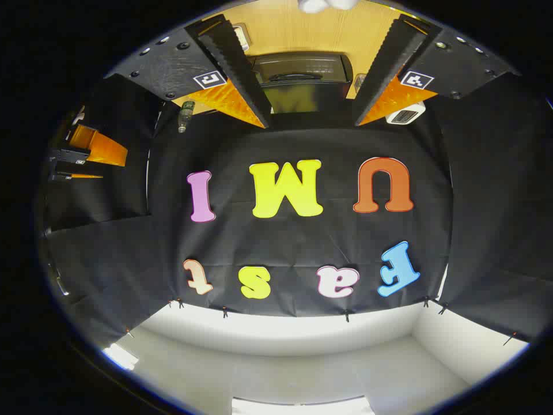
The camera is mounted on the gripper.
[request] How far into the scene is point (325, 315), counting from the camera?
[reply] 832 mm.
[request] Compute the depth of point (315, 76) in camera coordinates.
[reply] 319 mm.
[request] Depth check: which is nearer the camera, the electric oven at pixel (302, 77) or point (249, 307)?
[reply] The electric oven at pixel (302, 77).
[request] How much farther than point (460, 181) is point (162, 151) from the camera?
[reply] 360 mm.
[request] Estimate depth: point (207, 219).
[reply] 856 mm.
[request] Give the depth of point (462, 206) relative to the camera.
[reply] 501 mm.
